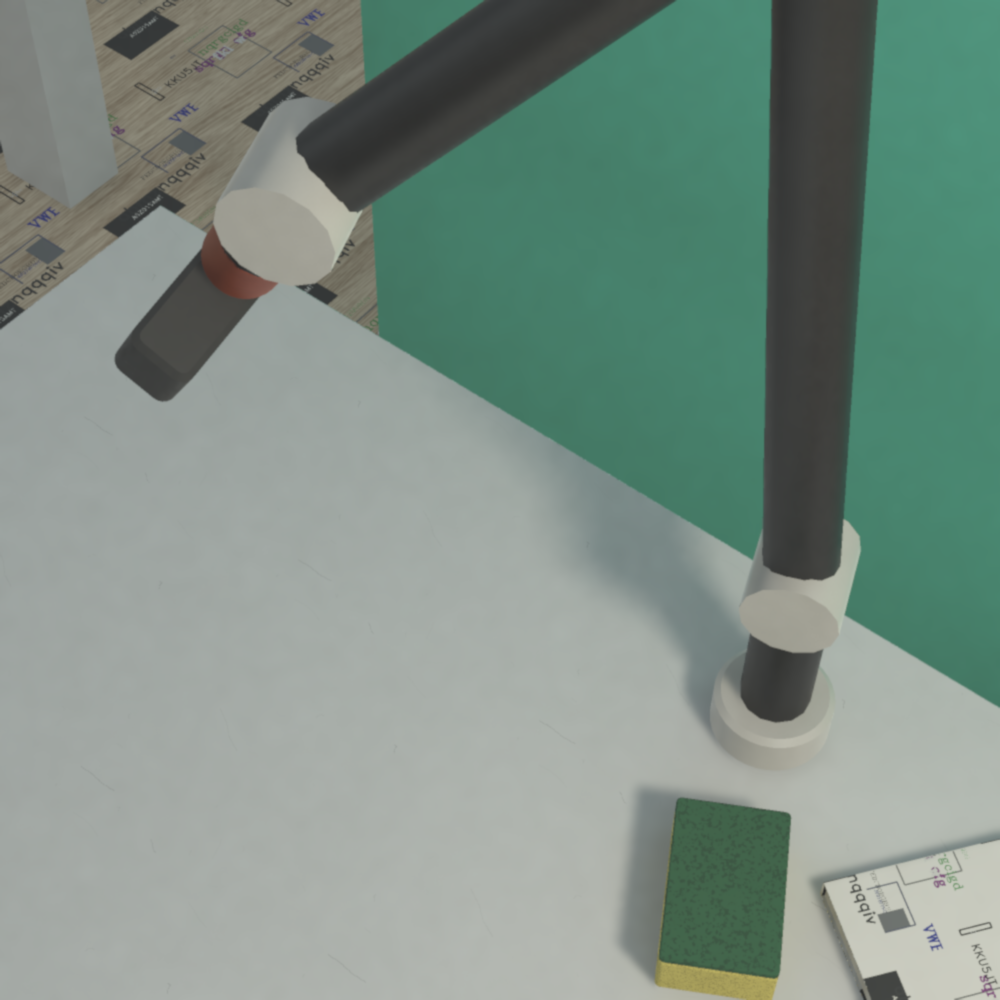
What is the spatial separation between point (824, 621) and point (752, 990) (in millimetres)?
217

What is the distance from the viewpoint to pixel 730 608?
1314mm

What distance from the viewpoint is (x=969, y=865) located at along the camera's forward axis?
1181 millimetres

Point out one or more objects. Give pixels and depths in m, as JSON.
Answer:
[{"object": "sponge", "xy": [724, 900], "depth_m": 1.139}]

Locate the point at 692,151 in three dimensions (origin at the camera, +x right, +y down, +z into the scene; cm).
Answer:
(14.7, -26.7, 150.8)

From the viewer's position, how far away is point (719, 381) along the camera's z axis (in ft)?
5.47

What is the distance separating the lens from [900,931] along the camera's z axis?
1.15 meters

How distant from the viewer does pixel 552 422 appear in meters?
1.87

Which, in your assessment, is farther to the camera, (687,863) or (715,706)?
(715,706)

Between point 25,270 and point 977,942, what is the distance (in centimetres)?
157.7

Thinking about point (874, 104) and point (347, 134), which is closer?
point (347, 134)

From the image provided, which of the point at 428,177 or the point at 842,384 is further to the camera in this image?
the point at 428,177

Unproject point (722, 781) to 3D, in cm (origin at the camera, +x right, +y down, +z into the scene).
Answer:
(13.9, 17.6, 123.3)

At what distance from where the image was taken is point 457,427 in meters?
1.41

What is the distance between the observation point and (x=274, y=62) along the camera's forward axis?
102.74 inches

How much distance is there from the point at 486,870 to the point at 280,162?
1.653 feet

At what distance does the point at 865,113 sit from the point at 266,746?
58.8cm

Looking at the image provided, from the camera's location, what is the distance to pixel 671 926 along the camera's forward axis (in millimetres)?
1128
